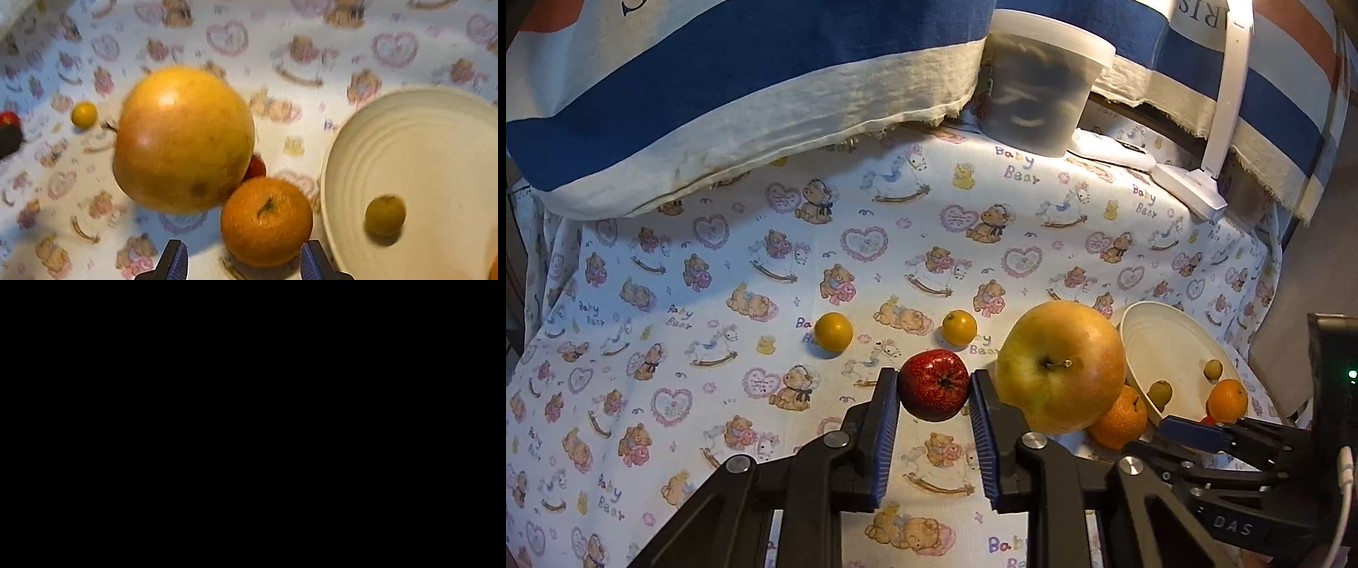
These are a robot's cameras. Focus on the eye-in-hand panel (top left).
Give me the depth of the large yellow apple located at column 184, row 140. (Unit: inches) The camera is 5.2 in from the large yellow apple located at column 184, row 140.
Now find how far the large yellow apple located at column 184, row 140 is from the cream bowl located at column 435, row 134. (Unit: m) ~0.180 m
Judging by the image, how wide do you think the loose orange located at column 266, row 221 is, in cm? My estimate is 4.8 cm.
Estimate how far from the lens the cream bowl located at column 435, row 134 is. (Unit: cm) That's 18.7 cm.
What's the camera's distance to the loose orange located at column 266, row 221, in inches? Roughly 5.6 in.
